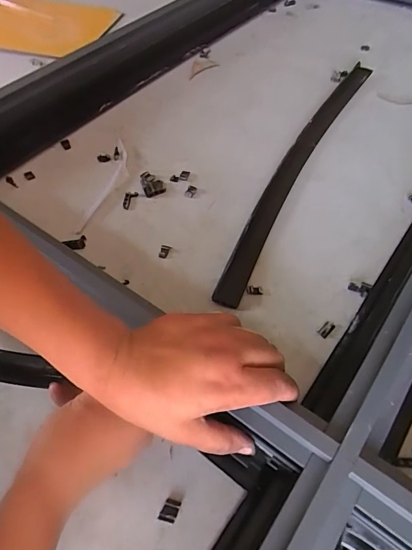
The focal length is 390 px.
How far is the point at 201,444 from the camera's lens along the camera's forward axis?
0.889ft

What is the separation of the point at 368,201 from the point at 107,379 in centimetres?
41.8

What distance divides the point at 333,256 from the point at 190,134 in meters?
0.293

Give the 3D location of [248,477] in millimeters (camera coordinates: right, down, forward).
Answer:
(34, 161, 312)

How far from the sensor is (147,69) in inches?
27.38

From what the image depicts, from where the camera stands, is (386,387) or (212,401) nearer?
(212,401)

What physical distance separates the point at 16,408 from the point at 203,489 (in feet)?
0.608

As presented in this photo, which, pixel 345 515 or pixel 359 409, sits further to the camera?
pixel 359 409

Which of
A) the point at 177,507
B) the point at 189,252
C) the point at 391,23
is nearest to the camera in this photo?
the point at 177,507

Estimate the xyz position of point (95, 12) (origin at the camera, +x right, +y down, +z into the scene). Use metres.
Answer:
(-0.251, -0.597, 0.894)

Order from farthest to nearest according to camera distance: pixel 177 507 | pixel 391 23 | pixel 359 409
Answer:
1. pixel 391 23
2. pixel 177 507
3. pixel 359 409

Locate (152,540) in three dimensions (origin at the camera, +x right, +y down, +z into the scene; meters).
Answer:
(-0.041, 0.202, 0.299)

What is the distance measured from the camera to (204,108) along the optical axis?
63.5cm

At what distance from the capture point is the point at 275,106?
0.652 meters

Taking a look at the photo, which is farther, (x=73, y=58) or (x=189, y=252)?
(x=73, y=58)

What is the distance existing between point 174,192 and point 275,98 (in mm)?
288

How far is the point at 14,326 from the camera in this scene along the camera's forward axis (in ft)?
0.780

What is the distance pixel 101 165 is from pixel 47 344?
15.07 inches

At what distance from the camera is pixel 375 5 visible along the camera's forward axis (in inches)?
35.01

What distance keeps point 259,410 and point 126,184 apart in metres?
0.368

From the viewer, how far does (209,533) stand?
299mm

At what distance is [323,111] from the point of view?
0.622 meters

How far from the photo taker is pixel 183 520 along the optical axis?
306mm
